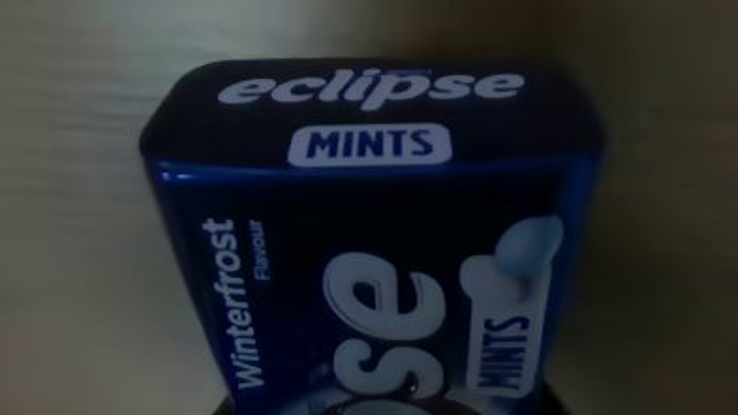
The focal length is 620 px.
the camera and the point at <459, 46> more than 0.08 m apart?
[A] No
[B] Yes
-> B
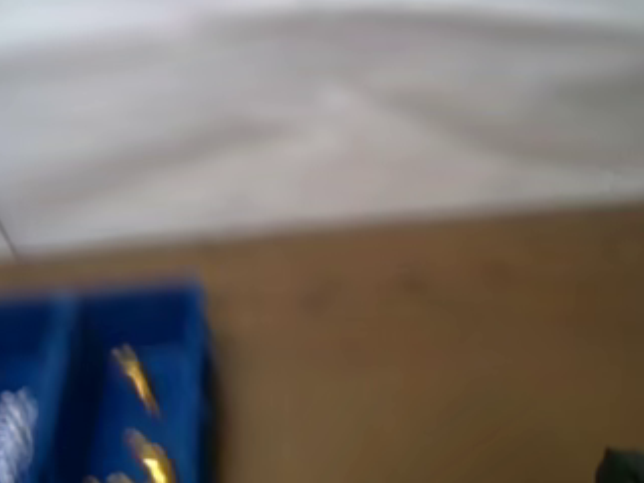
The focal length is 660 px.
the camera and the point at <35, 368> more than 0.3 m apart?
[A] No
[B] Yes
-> B
